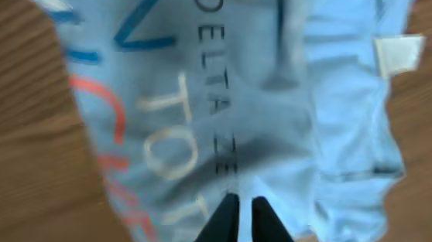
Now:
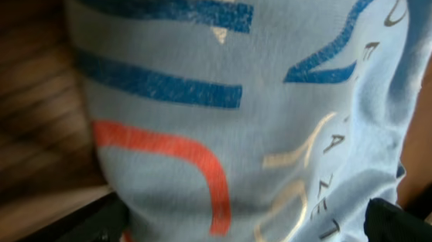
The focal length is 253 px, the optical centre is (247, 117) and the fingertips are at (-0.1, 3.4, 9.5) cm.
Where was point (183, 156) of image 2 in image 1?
[96, 93]
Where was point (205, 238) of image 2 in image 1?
[112, 144]
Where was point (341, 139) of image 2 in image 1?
[225, 104]
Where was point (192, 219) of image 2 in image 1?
[107, 132]
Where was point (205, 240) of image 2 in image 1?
[112, 145]
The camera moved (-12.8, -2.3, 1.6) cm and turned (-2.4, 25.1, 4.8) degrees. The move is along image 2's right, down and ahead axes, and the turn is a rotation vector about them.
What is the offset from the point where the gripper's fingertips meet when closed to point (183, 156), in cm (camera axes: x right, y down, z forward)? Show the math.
Match in image 1: (96, 93)
Lens distortion: small
With the camera's turn undone = (96, 93) rotated by (2.4, -25.1, -4.8) degrees = (-132, 92)
Disparity in x = -132 - 183 = -315 px
Pixels from centre = -132 - 247 = -379 px
Depth = (focal length * move right - pixels from centre * move ahead) / disparity = (253 * (-12.8) - (-379) * 1.6) / (-315) = (-3238.4 - (-606.4)) / (-315) = -2632 / (-315) = 8.4 cm
Right of the camera = (x - centre x) * depth / focal length = (183 - 247) * 8.4 / 253 = -2.1 cm
Down from the camera = (y - centre y) * depth / focal length = (156 - 117) * 8.4 / 253 = 1.3 cm
Offset = (right, down, depth) - fingertips = (-2.1, 1.3, 8.4) - (-0.1, 3.4, 9.5) = (-2.0, -2.1, -1.1) cm
Would the fingertips close on that exact spot? no
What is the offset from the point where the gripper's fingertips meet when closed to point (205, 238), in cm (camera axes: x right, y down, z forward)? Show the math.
Match in image 1: (112, 144)
Lens distortion: small
With the camera's turn undone = (112, 144) rotated by (2.4, -25.1, -4.8) degrees = (-85, 166)
Disparity in x = -85 - 205 = -290 px
Pixels from centre = -85 - 247 = -332 px
Depth = (focal length * move right - pixels from centre * move ahead) / disparity = (253 * (-12.8) - (-332) * 1.6) / (-290) = (-3238.4 - (-531.2)) / (-290) = -2707.2 / (-290) = 9.3 cm
Right of the camera = (x - centre x) * depth / focal length = (205 - 247) * 9.3 / 253 = -1.5 cm
Down from the camera = (y - centre y) * depth / focal length = (238 - 117) * 9.3 / 253 = 4.4 cm
Offset = (right, down, depth) - fingertips = (-1.5, 4.4, 9.3) - (-0.1, 3.4, 9.5) = (-1.4, 1.0, -0.2) cm
Would the fingertips close on that exact spot? yes
